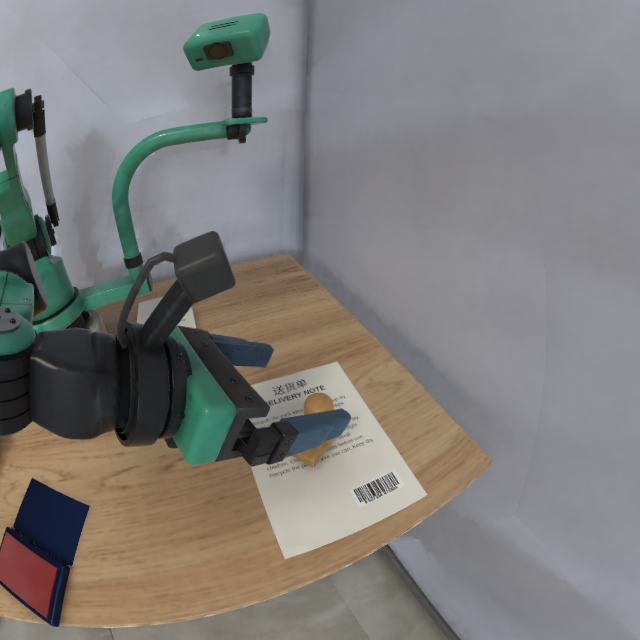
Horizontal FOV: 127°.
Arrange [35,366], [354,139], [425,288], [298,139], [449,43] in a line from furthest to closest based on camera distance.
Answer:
[298,139]
[354,139]
[425,288]
[449,43]
[35,366]

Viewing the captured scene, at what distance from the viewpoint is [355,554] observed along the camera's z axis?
191 mm

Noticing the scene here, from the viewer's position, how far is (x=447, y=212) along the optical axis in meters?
0.301

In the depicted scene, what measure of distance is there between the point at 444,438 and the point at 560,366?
0.151m

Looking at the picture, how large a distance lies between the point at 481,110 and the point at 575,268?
0.182 metres

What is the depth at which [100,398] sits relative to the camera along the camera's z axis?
0.083 metres

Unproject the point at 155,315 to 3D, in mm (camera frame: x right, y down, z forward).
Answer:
(-65, -2, 102)

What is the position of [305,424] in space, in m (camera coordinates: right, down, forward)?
(-0.008, 0.054, 0.143)

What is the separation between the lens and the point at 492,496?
31.3 centimetres

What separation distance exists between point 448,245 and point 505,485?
13.02 inches

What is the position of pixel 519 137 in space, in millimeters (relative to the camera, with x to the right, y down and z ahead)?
(187, -171, 186)

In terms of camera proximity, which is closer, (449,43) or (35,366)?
(35,366)

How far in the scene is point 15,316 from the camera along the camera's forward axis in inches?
2.59

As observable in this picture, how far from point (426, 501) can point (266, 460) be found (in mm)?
199

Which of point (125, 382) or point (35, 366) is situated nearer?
point (35, 366)

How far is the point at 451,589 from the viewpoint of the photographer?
420 mm

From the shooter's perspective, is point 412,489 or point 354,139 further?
point 354,139

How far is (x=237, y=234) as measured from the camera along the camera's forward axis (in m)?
0.610

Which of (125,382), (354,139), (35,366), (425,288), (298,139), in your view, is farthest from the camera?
(298,139)

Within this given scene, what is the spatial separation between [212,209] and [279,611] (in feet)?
3.668

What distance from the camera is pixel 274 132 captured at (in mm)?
514

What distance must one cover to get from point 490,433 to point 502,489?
94 millimetres

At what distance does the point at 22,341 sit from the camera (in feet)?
0.204
